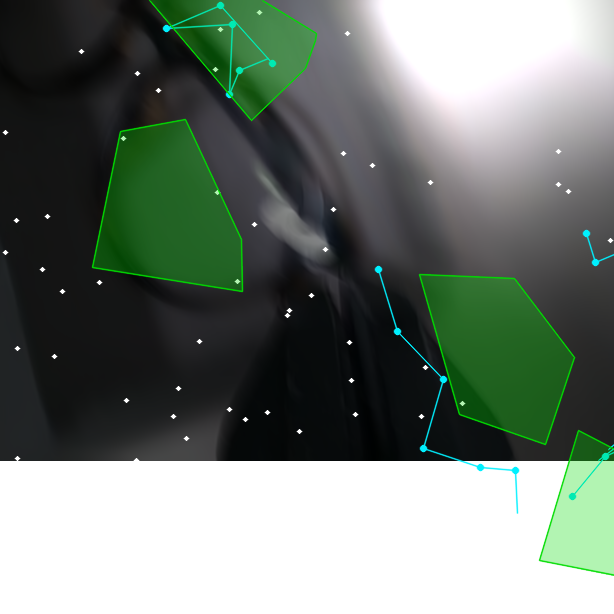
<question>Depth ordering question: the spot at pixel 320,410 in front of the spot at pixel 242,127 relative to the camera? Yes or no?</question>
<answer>Yes.</answer>
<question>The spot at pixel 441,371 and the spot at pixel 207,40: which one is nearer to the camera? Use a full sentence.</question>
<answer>Comparing how far the spot at pixel 441,371 and the spot at pixel 207,40 are from the camera, the nearer is the spot at pixel 441,371.</answer>
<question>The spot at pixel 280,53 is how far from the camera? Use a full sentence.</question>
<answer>The camera is separated from the spot at pixel 280,53 by 6.2 inches.</answer>
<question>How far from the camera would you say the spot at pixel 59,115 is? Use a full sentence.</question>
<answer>The z-distance from the camera to the spot at pixel 59,115 is 5.6 inches.</answer>
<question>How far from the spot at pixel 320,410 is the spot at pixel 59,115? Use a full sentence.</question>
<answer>The distance from the spot at pixel 59,115 to the spot at pixel 320,410 is 4.4 inches.</answer>
